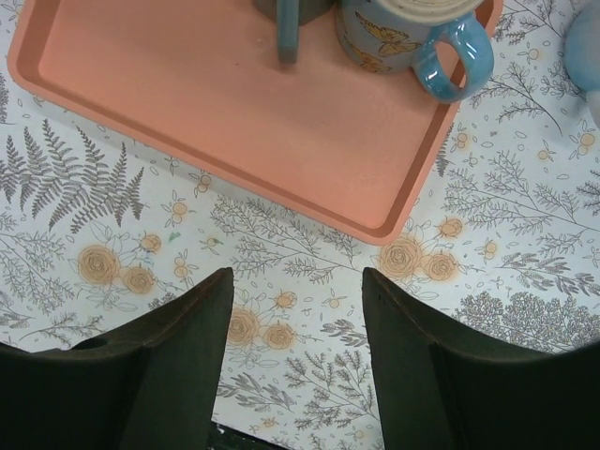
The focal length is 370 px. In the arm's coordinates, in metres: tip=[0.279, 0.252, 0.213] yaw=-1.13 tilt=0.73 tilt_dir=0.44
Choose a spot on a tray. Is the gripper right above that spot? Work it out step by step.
Tray: pixel (336, 141)
Going straight down, the gripper lands at: (300, 220)
Error right in the image ≈ 0.031 m
Error up in the image ≈ 0.070 m
Image right, in the arm's axes = (cos(yaw), sin(yaw)) = (cos(-1.13), sin(-1.13)) = (0.427, -0.904)
Image up, in the arm's axes = (-sin(yaw), cos(yaw)) = (0.904, 0.427)
Move = error right · image right + error up · image up = 0.031 · (0.427, -0.904) + 0.070 · (0.904, 0.427) = (0.077, 0.002) m
New position = tip + move = (0.279, 0.252) + (0.077, 0.002) = (0.356, 0.254) m
Length of the move = √(0.077² + 0.002²) = 0.077 m
Lined up (within 0.02 m)? 0.077 ≥ 0.02, so no
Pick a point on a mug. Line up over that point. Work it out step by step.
Mug: pixel (390, 37)
Going straight down, the gripper lands at: (300, 220)
Error right in the image ≈ 0.057 m
Error up in the image ≈ 0.126 m
Image right, in the arm's axes = (cos(yaw), sin(yaw)) = (cos(-1.13), sin(-1.13)) = (0.427, -0.904)
Image up, in the arm's axes = (-sin(yaw), cos(yaw)) = (0.904, 0.427)
Move = error right · image right + error up · image up = 0.057 · (0.427, -0.904) + 0.126 · (0.904, 0.427) = (0.138, 0.002) m
New position = tip + move = (0.279, 0.252) + (0.138, 0.002) = (0.417, 0.254) m
Length of the move = √(0.138² + 0.002²) = 0.138 m
Lined up to begin with (within 0.02 m)? 0.138 ≥ 0.02, so no
